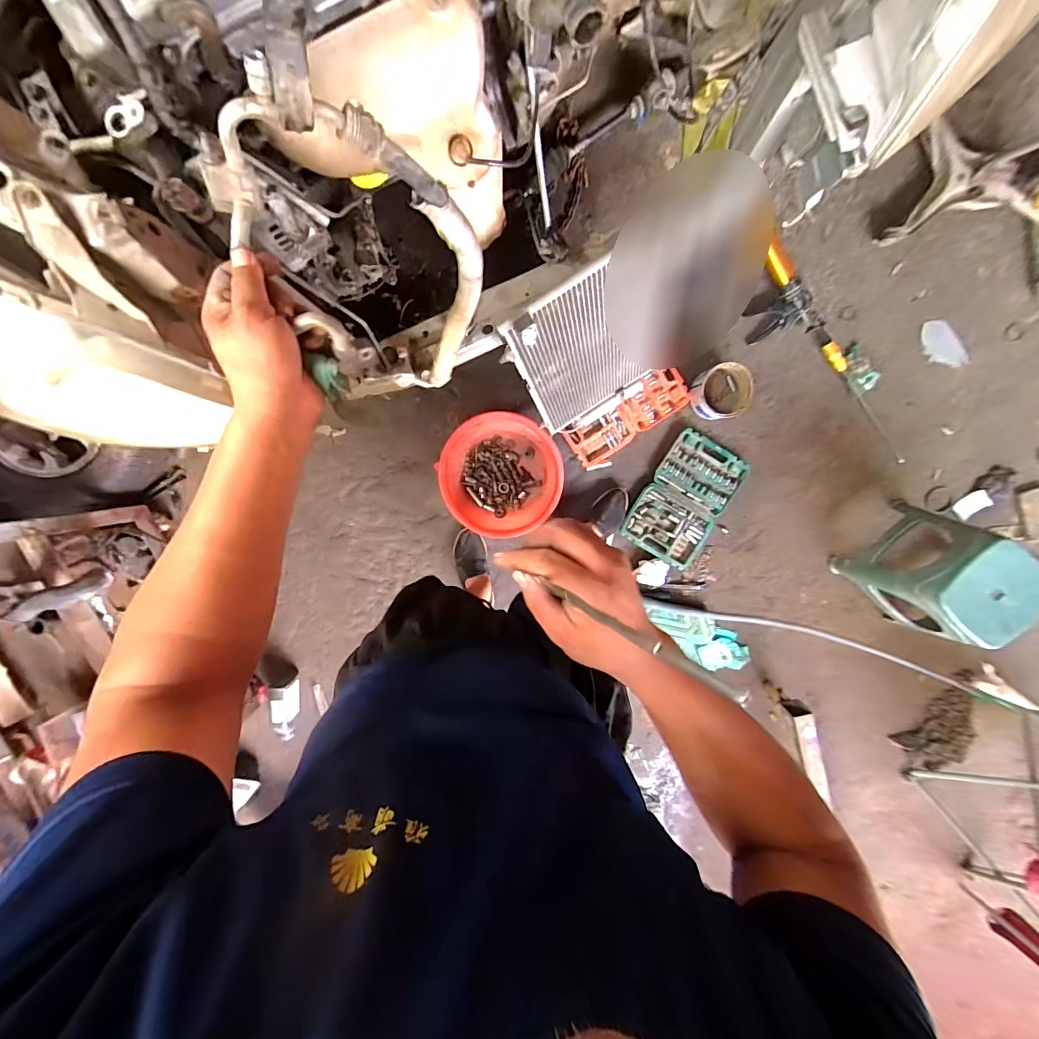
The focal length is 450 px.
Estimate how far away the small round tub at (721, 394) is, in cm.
135.2
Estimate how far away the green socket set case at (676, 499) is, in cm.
142.4
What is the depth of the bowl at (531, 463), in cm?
139.6
